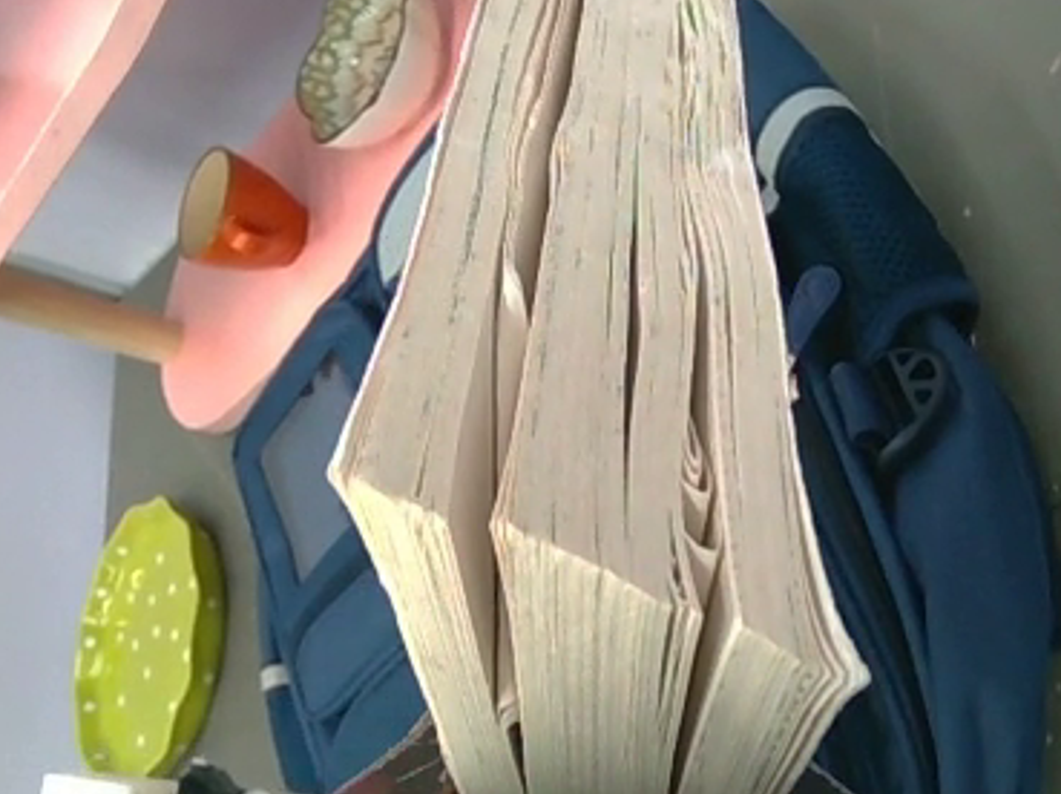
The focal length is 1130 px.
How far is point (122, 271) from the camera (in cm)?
94.3
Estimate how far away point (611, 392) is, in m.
0.085
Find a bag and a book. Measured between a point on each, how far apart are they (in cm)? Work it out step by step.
Bag: pixel (930, 504), depth ≈ 30.4 cm
Book: pixel (565, 470), depth ≈ 8.0 cm
Difference in the image plane ≈ 8.4 cm
Depth difference = 30.4 - 8.0 = 22.4 cm
Distance = sqrt(difference in the image plane^2 + depth difference^2) = sqrt(8.4^2 + 22.4^2) = 23.9 cm
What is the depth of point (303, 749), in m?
0.506
